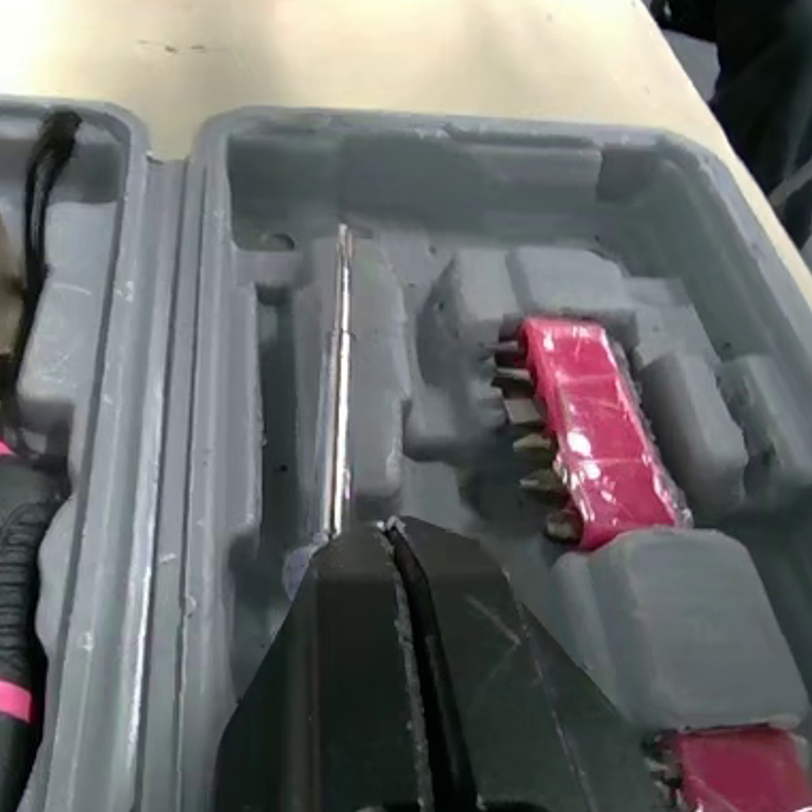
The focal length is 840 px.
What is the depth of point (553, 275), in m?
0.161
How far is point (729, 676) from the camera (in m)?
0.113
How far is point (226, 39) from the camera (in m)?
0.239
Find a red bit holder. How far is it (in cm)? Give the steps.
Location: (567, 388)
Edge pixels: (532, 453), (638, 407)
Size in pixels = √((638 − 532)² + (453 − 407)²) = 116 px
True size ≈ 2.0 cm
Distance from the camera = focal length × true size ÷ size in pixels = 840 × 2.0 ÷ 116 = 14.5 cm
